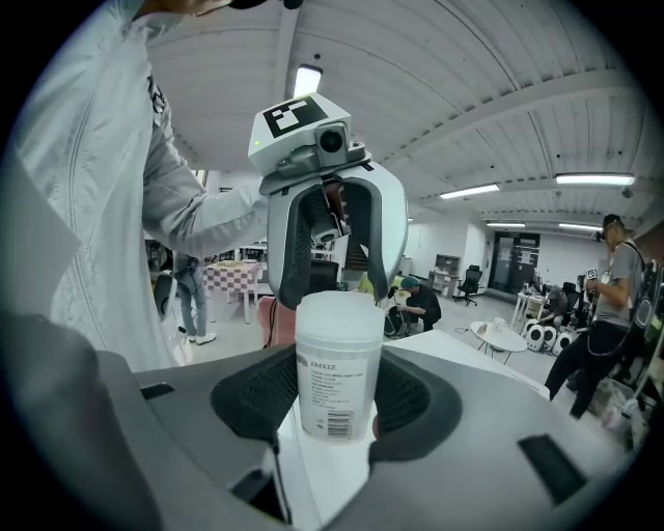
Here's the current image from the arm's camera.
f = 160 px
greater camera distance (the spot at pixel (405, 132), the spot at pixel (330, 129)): spot at pixel (405, 132)
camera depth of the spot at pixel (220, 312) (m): 2.43
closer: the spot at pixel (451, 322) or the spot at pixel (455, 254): spot at pixel (451, 322)
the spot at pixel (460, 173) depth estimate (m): 2.46
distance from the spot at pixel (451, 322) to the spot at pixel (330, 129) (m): 4.01
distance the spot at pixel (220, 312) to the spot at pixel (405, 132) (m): 4.31
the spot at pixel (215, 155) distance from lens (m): 2.71
